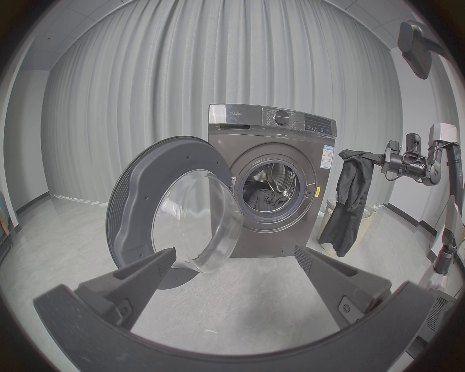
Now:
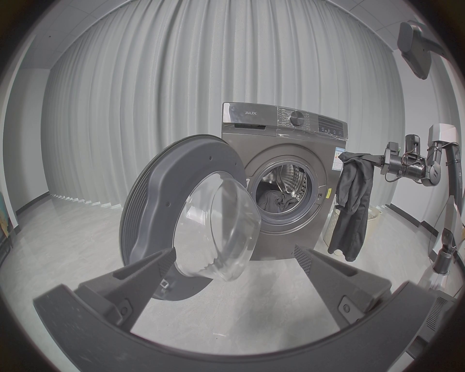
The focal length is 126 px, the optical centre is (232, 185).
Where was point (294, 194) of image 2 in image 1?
[286, 193]
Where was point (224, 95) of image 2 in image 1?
[216, 96]
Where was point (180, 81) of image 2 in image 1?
[174, 83]
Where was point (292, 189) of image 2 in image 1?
[284, 188]
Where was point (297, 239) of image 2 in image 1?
[286, 238]
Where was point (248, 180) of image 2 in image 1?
[234, 178]
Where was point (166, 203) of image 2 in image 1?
[144, 196]
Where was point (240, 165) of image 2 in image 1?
[222, 164]
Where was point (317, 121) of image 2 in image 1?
[303, 119]
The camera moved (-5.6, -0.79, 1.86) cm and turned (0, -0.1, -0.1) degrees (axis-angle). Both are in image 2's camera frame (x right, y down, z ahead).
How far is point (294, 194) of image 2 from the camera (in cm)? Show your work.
Match in image 1: (286, 193)
Lens distortion: small
Without the rotation = (286, 193) rotated by (0, 0.1, 0.1) degrees = (286, 193)
Shift in x = 286 − 294 = -8 px, too small to triangulate
Estimated depth ≈ 71.2 cm
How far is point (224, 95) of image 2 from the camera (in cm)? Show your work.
Match in image 1: (216, 96)
Lens distortion: too large to triangulate
Estimated depth ≈ 83.5 cm
